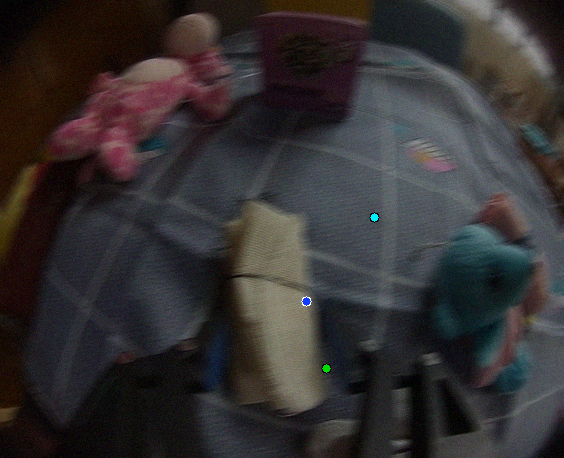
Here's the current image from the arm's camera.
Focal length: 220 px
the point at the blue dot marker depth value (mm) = 103
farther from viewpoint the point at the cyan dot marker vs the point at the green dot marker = point at the cyan dot marker
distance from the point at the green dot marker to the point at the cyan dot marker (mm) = 108
